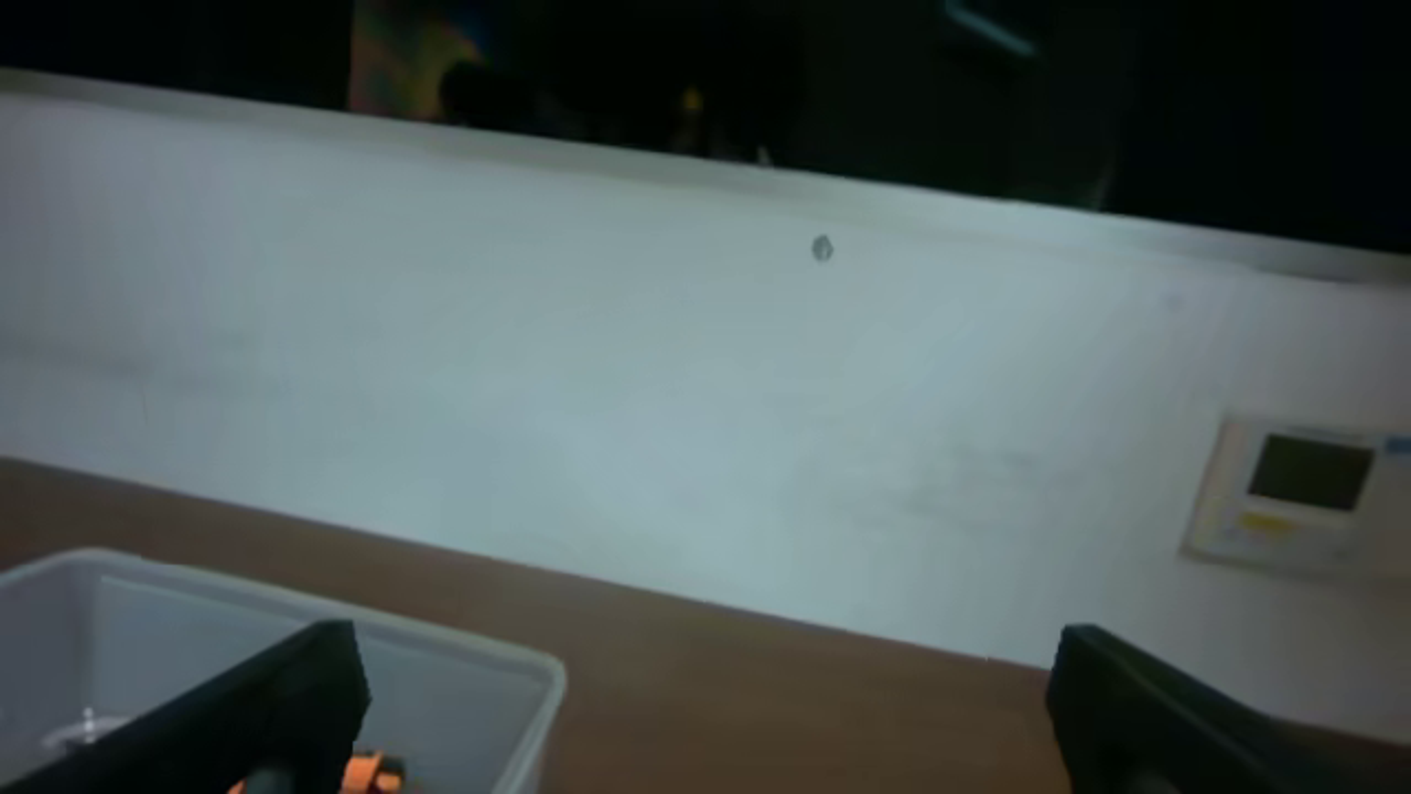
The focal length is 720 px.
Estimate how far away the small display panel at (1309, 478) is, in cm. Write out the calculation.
True size ≈ 5.2 cm
Edge pixels: (1305, 503), (1317, 440)
Size in pixels = √((1317 − 1305)² + (503 − 440)²) = 64 px
Depth = focal length × true size / size in pixels = 720 × 5.2 / 64 = 58.5 cm
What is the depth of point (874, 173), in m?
0.593
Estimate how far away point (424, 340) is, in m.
0.677
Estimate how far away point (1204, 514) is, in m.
0.593
